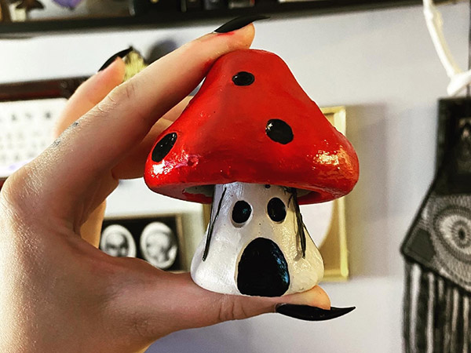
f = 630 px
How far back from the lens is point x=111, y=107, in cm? About 46.5 cm from the camera.
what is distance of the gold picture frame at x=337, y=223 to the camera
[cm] That's 90.2 cm.
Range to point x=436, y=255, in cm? It's roughly 91.2 cm from the lens.
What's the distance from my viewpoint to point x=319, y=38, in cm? Looks like 88.5 cm.
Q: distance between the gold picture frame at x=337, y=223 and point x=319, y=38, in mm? Straight line: 266 mm.
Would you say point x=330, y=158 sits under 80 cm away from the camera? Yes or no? yes
